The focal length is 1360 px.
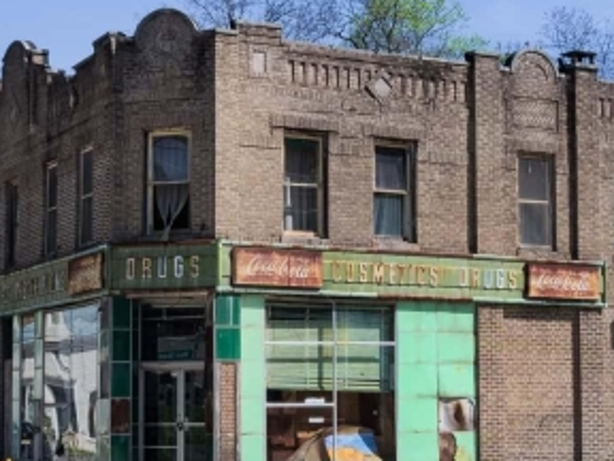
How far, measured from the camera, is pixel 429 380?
77.2 feet

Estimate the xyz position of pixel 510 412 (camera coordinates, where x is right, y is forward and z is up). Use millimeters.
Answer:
(3616, 23978, -3244)

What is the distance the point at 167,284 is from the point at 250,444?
2.93 metres

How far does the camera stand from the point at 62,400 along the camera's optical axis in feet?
82.3

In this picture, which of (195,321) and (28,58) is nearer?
(195,321)

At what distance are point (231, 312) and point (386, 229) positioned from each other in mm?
3419

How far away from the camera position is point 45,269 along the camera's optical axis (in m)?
25.8

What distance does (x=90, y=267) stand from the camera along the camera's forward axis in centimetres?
2339

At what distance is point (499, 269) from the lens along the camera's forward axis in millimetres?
24070

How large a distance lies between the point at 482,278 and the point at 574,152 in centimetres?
315

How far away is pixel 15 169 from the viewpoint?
2874 cm

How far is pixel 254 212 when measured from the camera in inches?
892

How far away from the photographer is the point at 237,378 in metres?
22.0

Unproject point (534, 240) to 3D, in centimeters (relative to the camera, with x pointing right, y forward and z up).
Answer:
(418, 2493, -17)

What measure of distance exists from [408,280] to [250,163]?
337 cm

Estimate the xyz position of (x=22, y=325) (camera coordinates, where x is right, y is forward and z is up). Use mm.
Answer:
(-5619, 27665, -1893)

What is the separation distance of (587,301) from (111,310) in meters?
8.54

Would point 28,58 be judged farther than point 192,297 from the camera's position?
Yes

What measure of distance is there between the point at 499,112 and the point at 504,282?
3112mm

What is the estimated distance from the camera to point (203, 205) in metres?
22.6
